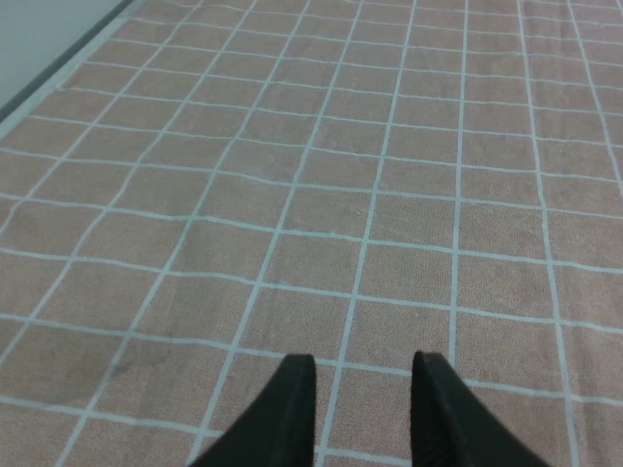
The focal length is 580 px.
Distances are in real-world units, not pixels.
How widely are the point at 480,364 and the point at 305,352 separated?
3.08 inches

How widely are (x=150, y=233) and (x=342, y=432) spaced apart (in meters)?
0.154

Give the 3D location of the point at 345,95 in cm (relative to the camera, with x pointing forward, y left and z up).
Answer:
(43.1, -2.5, 10.2)

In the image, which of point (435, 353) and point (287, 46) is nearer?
point (435, 353)

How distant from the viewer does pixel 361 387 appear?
24.9 centimetres

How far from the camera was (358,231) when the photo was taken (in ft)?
1.053

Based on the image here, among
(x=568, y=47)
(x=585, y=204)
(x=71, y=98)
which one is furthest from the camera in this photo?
(x=568, y=47)

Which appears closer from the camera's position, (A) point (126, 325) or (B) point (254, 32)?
(A) point (126, 325)

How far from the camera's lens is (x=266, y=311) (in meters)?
0.281

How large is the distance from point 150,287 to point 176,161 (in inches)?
4.16

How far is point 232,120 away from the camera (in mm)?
405

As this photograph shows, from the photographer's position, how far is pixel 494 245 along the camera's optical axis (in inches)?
12.29

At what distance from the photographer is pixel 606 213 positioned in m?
0.331

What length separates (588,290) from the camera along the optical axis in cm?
28.8

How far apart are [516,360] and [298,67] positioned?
295mm

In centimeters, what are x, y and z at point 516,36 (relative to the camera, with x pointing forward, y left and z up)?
(50.0, -17.7, 17.0)

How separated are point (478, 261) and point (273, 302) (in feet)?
0.358

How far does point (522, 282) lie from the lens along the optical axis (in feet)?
0.958

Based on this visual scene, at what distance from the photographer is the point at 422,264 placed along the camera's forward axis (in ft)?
0.993

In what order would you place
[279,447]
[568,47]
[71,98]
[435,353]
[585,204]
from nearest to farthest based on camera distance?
[279,447] < [435,353] < [585,204] < [71,98] < [568,47]

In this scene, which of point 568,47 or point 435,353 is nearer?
point 435,353

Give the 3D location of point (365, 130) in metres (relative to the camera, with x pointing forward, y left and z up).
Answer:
(0.396, -0.036, 0.070)
